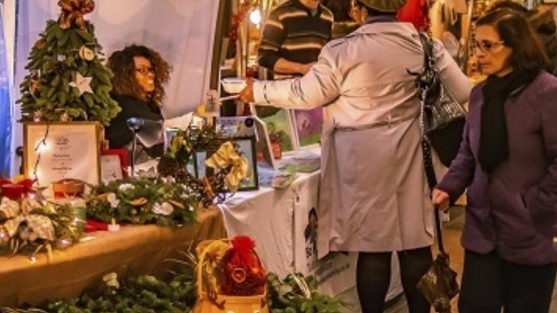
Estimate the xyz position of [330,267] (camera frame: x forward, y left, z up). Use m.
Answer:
(5.58, -0.25, -0.54)

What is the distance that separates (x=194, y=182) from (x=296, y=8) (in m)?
2.76

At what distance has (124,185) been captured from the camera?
404 centimetres

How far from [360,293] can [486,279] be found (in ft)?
3.66

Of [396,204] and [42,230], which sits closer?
[42,230]

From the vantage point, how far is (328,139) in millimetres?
5231

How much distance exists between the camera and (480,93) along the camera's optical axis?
4.23m

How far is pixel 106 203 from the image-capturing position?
3.87 metres

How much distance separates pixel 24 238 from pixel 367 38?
218cm

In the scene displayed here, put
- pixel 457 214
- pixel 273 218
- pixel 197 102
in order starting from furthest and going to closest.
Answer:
pixel 457 214
pixel 197 102
pixel 273 218

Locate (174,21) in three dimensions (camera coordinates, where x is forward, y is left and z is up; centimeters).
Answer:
(602, 56, 73)

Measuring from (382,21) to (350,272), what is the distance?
144 cm

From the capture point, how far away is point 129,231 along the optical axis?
12.4 feet

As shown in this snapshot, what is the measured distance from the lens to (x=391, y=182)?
5089 millimetres

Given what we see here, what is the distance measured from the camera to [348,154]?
16.9 feet

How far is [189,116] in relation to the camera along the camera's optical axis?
5865mm

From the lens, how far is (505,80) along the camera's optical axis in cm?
410

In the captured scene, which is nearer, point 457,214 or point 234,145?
point 234,145

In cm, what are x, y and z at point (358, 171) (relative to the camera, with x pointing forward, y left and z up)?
(511, -36, -6)

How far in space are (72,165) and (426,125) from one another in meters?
1.73

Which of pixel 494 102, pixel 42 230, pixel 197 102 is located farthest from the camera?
pixel 197 102

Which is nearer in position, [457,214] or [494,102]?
[494,102]

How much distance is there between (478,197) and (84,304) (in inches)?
60.2
